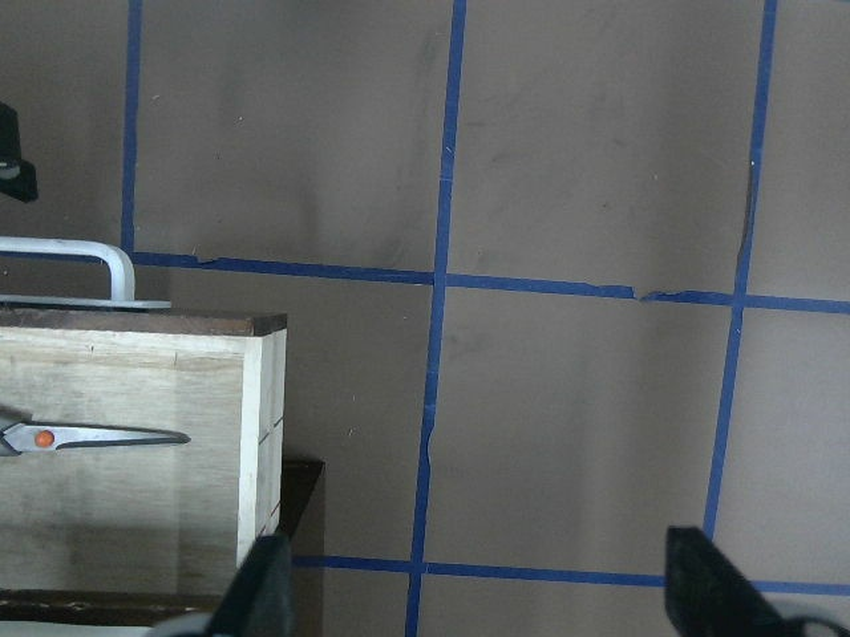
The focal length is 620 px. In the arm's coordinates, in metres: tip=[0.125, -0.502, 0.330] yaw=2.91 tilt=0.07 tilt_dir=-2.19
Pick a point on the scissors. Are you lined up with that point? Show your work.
Scissors: at (21, 437)
Spot straight below the gripper: (436, 375)
Offset right in the picture ≈ -0.248 m
Offset up in the picture ≈ -0.013 m
Picture right, in the arm's axes = (cos(yaw), sin(yaw)) = (cos(2.91), sin(2.91)) = (-0.973, 0.230)
Picture up, in the arm's axes = (-sin(yaw), cos(yaw)) = (-0.230, -0.973)
Move = offset right * picture right + offset up * picture up = -0.248 * (-0.973, 0.230) + (-0.013) * (-0.230, -0.973) = (0.244, -0.044) m
Target = tip + move = (0.125, -0.502) + (0.244, -0.044) = (0.369, -0.546) m
Length of the move = sqrt(0.244^2 + (-0.044)^2) = 0.248 m
Lined up (within 0.02 m)? 0.248 >= 0.02, so no
